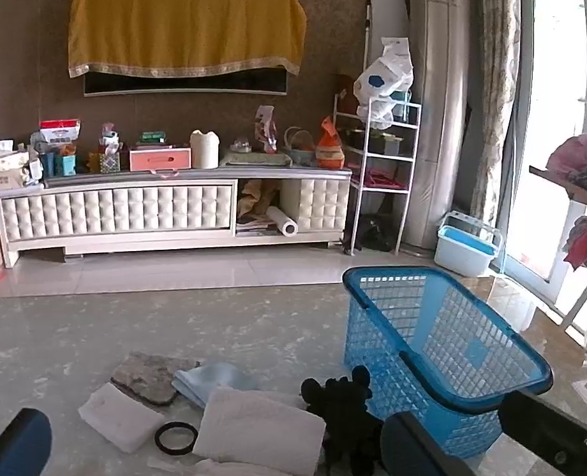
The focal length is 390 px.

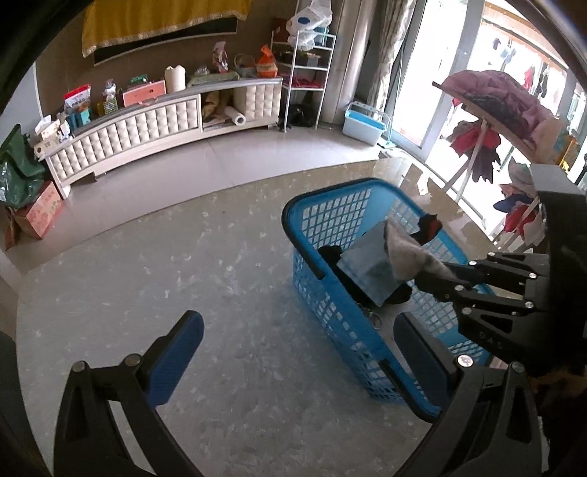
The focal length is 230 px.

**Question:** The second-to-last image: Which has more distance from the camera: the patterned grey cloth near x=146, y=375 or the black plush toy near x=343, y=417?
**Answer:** The patterned grey cloth.

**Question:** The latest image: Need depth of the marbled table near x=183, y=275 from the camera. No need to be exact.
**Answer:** 0.3 meters.

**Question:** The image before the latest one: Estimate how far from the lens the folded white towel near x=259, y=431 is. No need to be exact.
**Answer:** 0.3 meters.

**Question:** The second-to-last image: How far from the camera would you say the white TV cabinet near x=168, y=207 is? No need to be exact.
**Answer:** 1.7 meters.

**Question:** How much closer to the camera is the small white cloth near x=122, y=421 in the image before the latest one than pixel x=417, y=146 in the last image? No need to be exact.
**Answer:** 1.2 meters.

